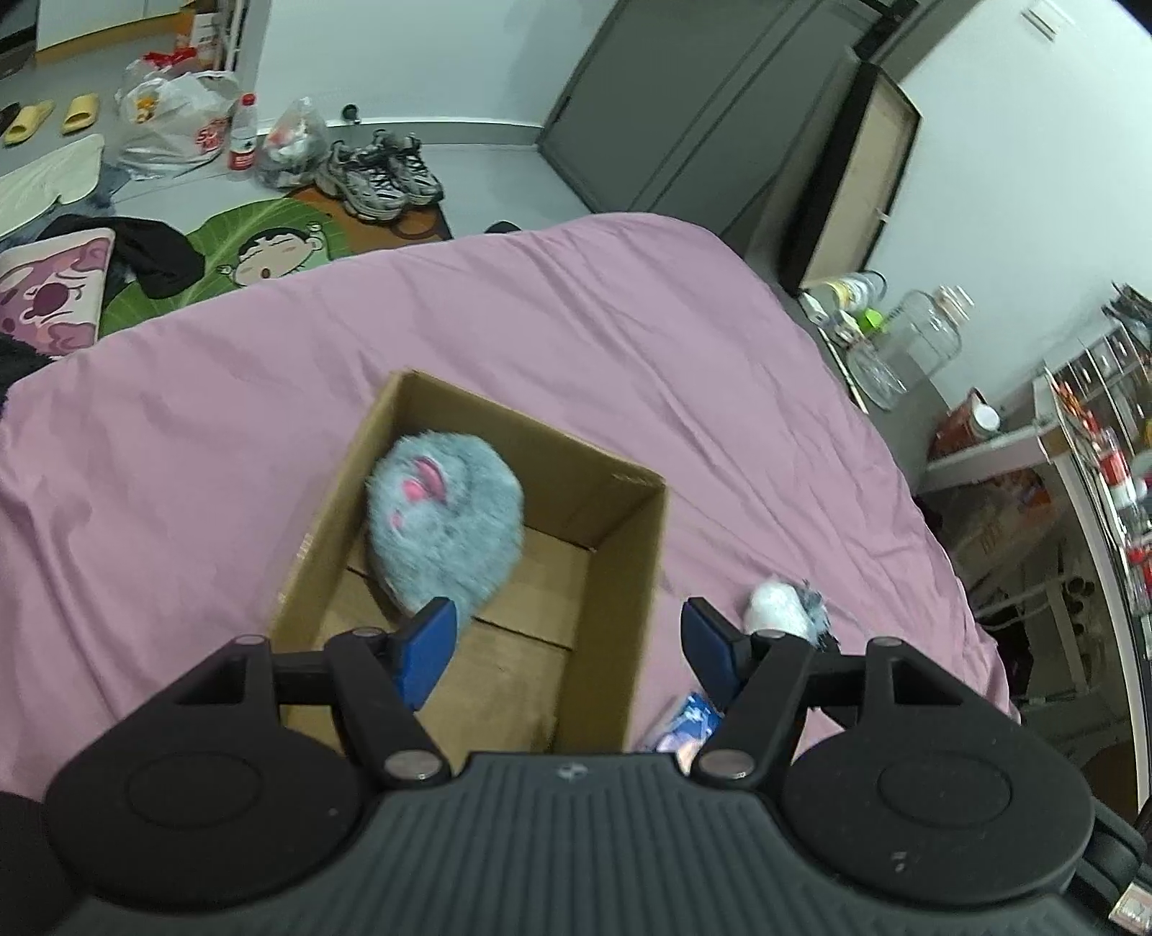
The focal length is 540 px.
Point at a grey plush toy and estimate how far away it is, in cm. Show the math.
Pixel: (446, 502)
Edge pixels: (368, 532), (521, 532)
Apparent size = 521 - 368 = 153 px
True size: about 7.3 cm
Distance from the camera = focal length * true size / apparent size = 540 * 7.3 / 153 = 25.8 cm
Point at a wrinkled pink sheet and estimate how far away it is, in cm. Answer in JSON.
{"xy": [170, 463], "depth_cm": 24.7}
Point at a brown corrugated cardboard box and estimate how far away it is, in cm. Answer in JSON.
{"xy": [546, 664], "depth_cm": 29.1}
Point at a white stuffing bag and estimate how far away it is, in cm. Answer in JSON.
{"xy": [189, 131], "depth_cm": 73.8}
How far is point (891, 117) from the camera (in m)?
0.629
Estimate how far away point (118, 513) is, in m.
0.219
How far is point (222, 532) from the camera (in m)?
0.247
